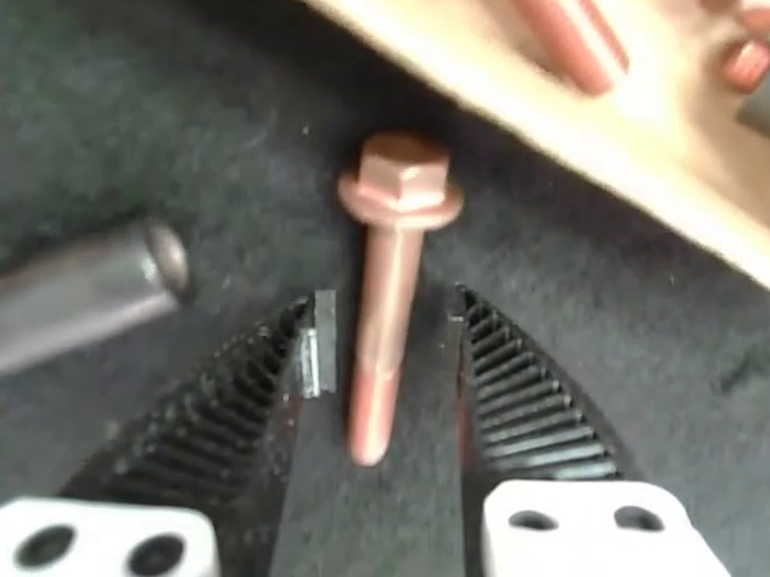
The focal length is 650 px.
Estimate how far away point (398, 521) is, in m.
0.156
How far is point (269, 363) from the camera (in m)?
0.111
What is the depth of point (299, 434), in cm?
14.4
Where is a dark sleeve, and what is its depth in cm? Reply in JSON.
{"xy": [69, 297], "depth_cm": 11.8}
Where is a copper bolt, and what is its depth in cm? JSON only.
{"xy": [398, 195], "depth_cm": 11.4}
